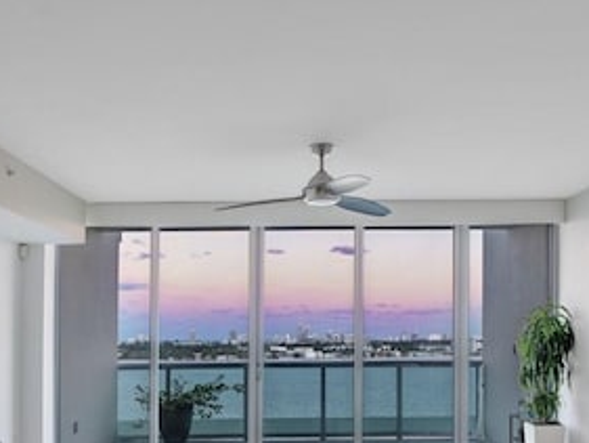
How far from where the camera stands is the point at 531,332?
7072 millimetres

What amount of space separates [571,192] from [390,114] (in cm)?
312

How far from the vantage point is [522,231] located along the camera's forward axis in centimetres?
782

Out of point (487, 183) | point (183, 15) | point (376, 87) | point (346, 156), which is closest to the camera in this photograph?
point (183, 15)

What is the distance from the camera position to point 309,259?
7.62 m

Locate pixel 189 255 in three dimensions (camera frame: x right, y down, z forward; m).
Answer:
(-1.00, 0.33, 7.61)

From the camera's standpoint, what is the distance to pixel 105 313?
7.58 m

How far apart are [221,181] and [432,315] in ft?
8.35

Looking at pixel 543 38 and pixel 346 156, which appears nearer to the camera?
pixel 543 38

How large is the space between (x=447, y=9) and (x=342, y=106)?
1293 mm

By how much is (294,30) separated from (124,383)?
5.09 meters

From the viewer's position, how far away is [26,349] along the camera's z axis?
699 centimetres

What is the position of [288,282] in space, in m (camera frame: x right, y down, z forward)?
(-0.06, 0.59, 7.59)

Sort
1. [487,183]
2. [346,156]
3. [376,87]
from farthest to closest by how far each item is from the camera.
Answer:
1. [487,183]
2. [346,156]
3. [376,87]

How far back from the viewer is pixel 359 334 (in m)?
7.55

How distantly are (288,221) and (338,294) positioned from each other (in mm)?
854

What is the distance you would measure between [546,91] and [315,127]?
1.30 metres

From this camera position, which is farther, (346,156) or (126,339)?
(126,339)

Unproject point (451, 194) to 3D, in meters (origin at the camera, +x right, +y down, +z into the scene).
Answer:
(1.36, -0.22, 7.02)

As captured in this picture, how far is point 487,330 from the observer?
25.5 ft

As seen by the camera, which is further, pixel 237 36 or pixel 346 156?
pixel 346 156

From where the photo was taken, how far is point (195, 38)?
3369 millimetres

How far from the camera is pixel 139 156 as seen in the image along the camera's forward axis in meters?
5.51
